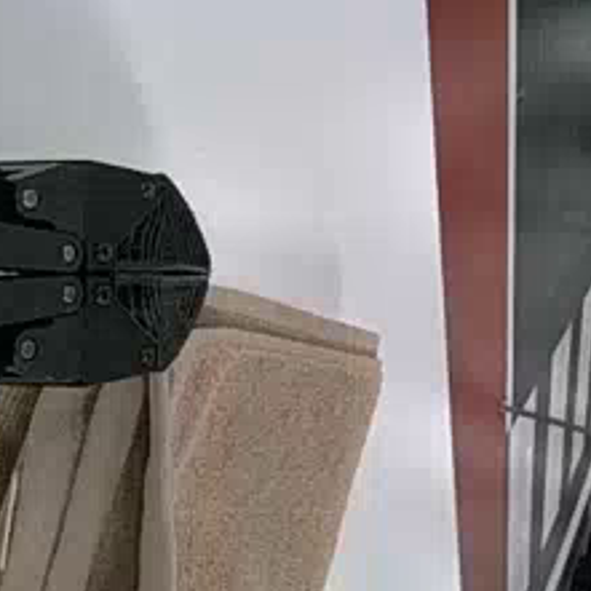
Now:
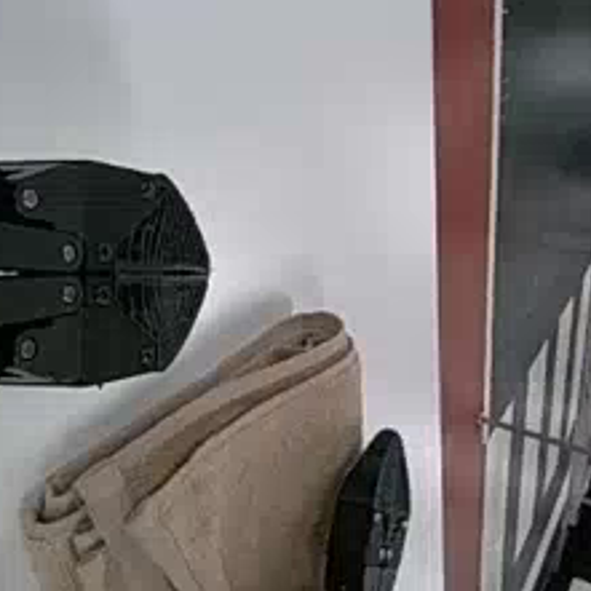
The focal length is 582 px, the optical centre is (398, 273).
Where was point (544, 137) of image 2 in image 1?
[563, 115]
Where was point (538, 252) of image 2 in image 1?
[560, 235]
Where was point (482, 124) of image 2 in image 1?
[498, 102]
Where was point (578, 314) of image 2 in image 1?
out of view
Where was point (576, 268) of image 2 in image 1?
out of view
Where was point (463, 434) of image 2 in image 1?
[485, 424]
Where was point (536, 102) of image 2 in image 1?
[553, 79]
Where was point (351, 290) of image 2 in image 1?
[332, 283]
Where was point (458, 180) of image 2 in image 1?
[474, 162]
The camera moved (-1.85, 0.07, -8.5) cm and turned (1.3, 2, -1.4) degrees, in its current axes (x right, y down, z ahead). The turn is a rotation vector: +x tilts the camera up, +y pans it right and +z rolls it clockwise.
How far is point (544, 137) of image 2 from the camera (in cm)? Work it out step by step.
Same point in image 1: (563, 115)
Lens distortion: small
Without the rotation = (563, 115) rotated by (-1.3, -2, 1.4) degrees = (544, 134)
Shift in y = 134 - 137 = -3 px, too small to triangulate
Depth by eye ≈ 397.8 cm
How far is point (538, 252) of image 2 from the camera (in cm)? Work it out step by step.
Same point in image 1: (560, 235)
Lens distortion: small
Without the rotation = (560, 235) rotated by (-1.3, -2, 1.4) degrees = (539, 252)
Shift in x = 539 - 538 = 1 px, too small to triangulate
Depth by eye ≈ 437.7 cm
